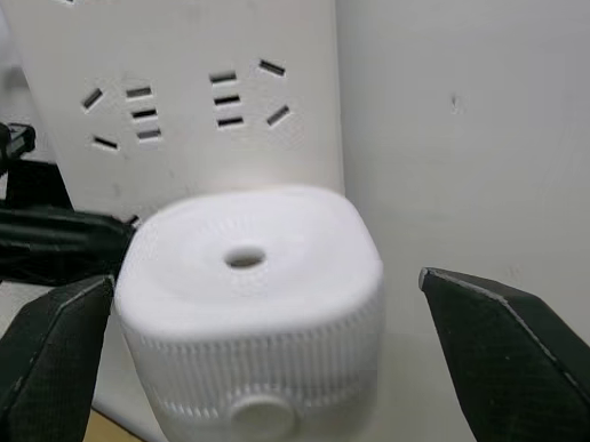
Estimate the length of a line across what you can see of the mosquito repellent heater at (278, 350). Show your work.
True span ≈ 4.8 cm
Edges: (130, 350), (377, 350)
Span in pixels = 377 - 130 = 247 px
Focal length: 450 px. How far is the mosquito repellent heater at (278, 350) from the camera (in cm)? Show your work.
Distance from the camera = focal length * true span / span in pixels = 450 * 4.8 / 247 = 8.7 cm
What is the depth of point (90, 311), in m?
0.09
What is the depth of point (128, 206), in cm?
14.0
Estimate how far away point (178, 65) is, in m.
0.12
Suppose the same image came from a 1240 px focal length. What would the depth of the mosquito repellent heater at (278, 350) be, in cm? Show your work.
Distance from the camera = focal length * true span / span in pixels = 1240 * 4.8 / 247 = 24.1 cm
